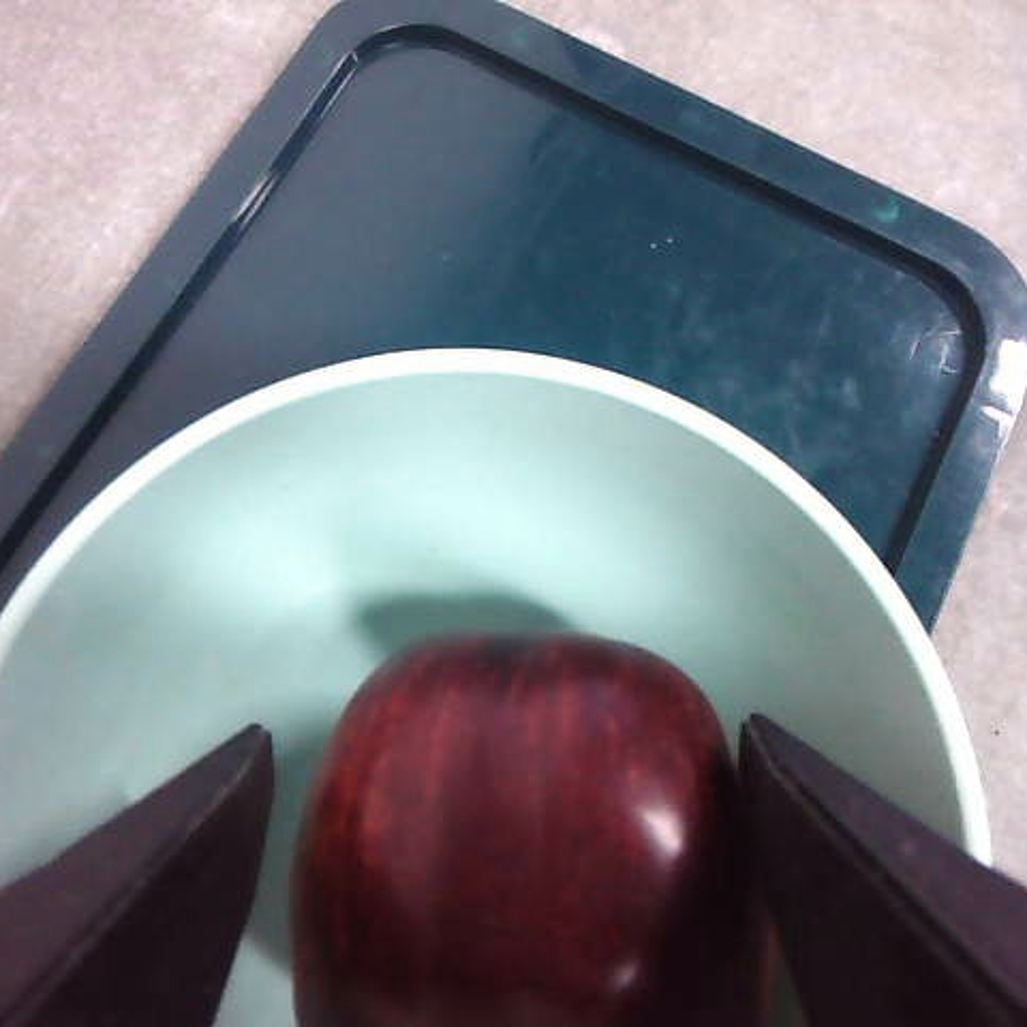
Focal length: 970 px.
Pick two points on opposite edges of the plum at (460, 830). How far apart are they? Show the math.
Actual span ≈ 5.0 cm
Opposite edges: (302, 830), (739, 830)
Span in the image = 739 - 302 = 437 px
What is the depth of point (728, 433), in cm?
13.3
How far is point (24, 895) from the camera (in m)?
0.083
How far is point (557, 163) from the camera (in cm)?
20.8
